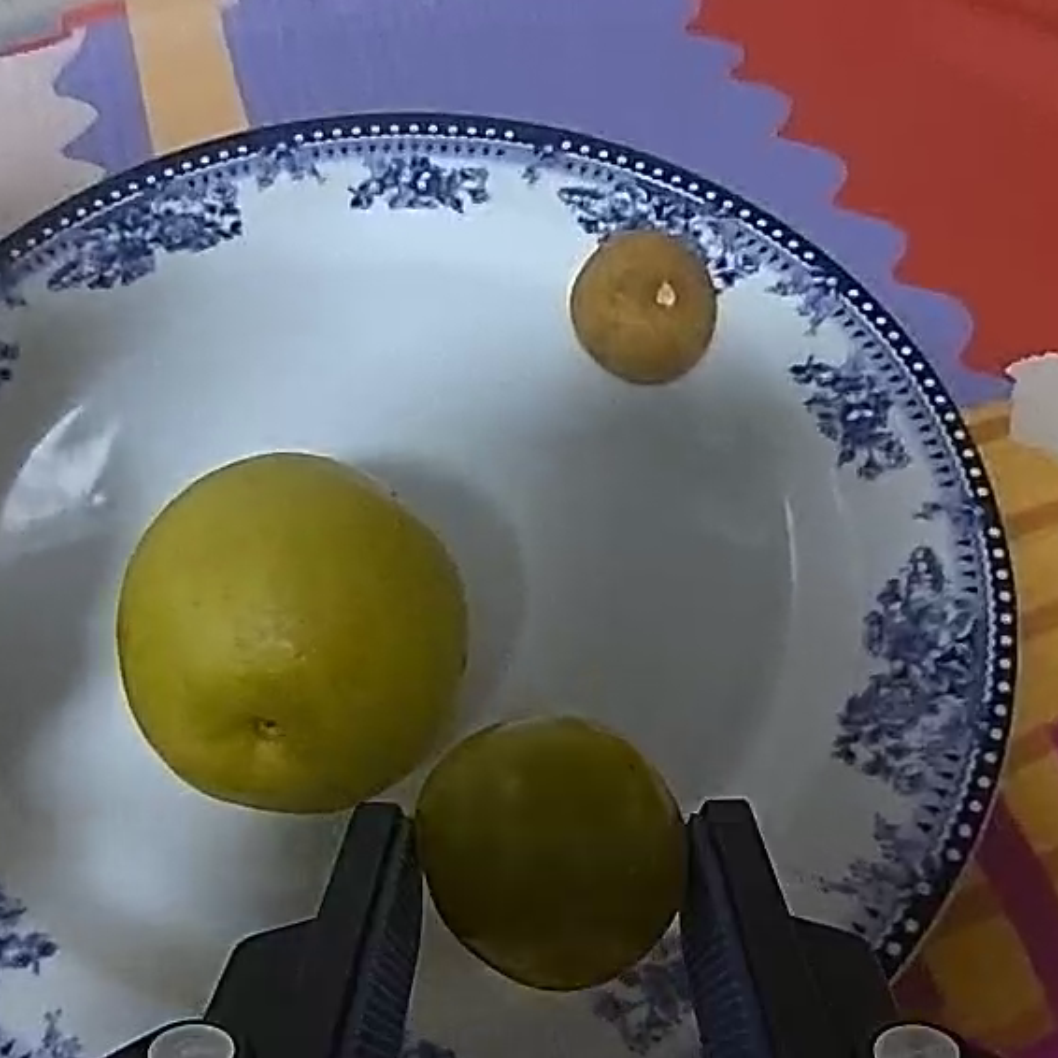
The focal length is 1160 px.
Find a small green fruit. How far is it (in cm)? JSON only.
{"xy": [552, 851], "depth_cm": 11.5}
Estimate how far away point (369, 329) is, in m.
0.225
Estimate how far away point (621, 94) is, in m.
0.280
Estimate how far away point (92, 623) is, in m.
0.185
